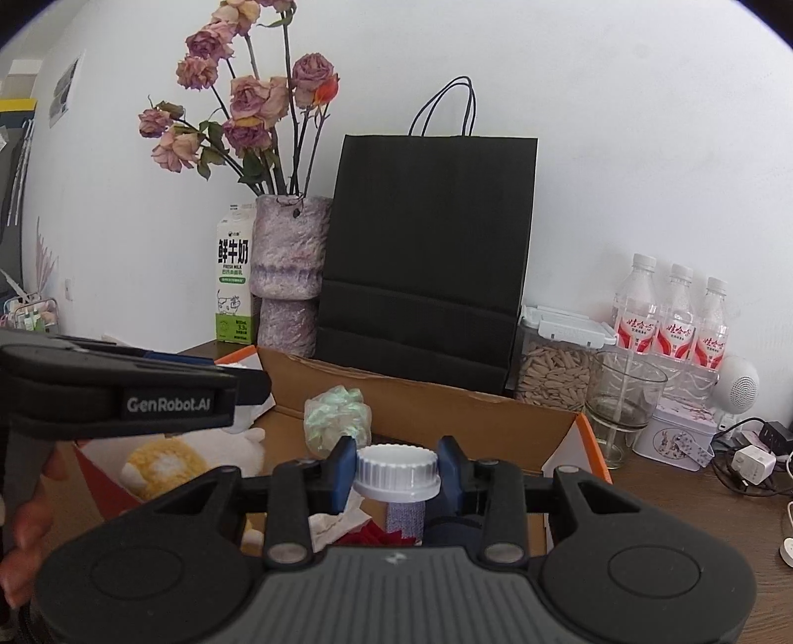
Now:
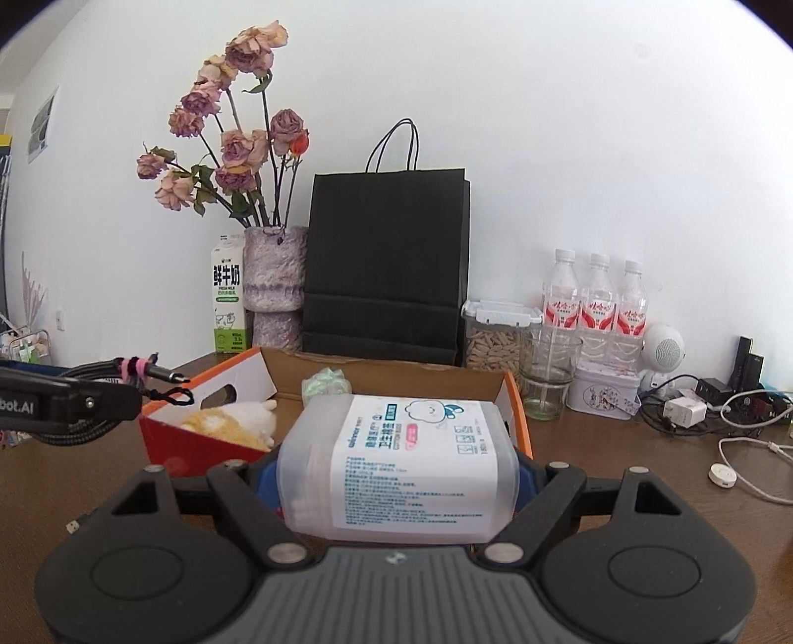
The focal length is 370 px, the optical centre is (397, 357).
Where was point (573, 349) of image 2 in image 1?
[649, 382]
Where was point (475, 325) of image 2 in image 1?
[535, 340]
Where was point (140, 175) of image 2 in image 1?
[142, 132]
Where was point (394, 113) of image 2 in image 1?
[446, 74]
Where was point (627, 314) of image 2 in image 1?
[707, 342]
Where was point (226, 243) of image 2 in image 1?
[236, 214]
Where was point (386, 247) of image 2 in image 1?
[430, 230]
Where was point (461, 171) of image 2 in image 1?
[531, 141]
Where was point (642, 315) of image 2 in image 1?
[722, 345]
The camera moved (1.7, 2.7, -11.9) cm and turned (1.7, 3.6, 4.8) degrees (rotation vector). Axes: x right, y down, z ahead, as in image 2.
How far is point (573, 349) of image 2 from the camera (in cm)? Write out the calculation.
In image 1: (649, 382)
Lens distortion: too large to triangulate
Depth by eye ≈ 48.4 cm
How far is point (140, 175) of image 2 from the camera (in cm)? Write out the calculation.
In image 1: (142, 132)
Lens distortion: too large to triangulate
Depth by eye ≈ 51.9 cm
